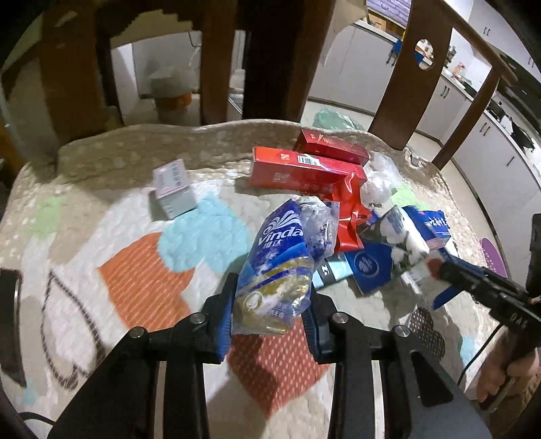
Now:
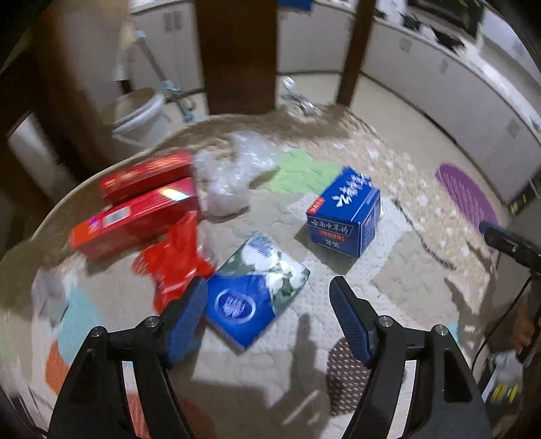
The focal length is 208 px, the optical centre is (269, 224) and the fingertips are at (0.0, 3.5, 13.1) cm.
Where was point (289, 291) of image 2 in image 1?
[406, 264]
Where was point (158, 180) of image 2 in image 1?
[345, 155]
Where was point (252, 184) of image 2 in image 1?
[391, 192]
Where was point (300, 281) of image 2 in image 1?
[416, 259]
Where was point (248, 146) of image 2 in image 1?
[385, 166]
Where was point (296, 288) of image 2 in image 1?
[411, 264]
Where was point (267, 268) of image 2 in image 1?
[395, 243]
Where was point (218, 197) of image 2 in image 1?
[374, 189]
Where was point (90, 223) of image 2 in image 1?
[281, 153]
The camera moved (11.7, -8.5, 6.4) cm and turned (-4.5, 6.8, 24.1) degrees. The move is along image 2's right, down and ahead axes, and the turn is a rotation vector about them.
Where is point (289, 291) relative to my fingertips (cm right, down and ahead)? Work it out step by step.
In image 1: (406, 264)
Lens distortion: too large to triangulate
Depth ≈ 13.8 cm
Right of the camera ≈ 1.4 cm
Down from the camera ≈ 4.6 cm
From the fingertips = (right, down, depth) − fingertips = (1.4, 4.6, 13.8) − (0.0, 3.5, 13.1) = (1.4, 1.1, 0.7) cm
Would closing now pinch that exact spot? maybe
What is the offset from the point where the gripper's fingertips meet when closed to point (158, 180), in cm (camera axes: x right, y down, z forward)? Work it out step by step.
In image 1: (345, 155)
Lens distortion: too large to triangulate
Depth ≈ 16.2 cm
Right of the camera ≈ -9.8 cm
Down from the camera ≈ -3.9 cm
From the fingertips = (right, down, depth) − fingertips = (-9.8, -3.9, 16.2) − (0.0, 3.5, 13.1) = (-9.8, -7.4, 3.1) cm
Would closing now pinch that exact spot? no
